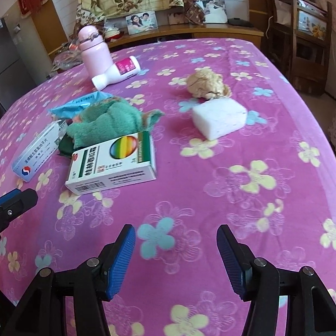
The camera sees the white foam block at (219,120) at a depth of 181 mm.
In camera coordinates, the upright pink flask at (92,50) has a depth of 299 mm.
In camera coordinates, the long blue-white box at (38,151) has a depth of 227 mm.
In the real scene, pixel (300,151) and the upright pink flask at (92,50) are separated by 441 mm, point to point.
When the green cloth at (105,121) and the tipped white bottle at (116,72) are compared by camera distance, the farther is the tipped white bottle.
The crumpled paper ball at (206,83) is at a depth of 225 mm.
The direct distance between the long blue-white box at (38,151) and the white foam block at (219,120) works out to 277 mm.
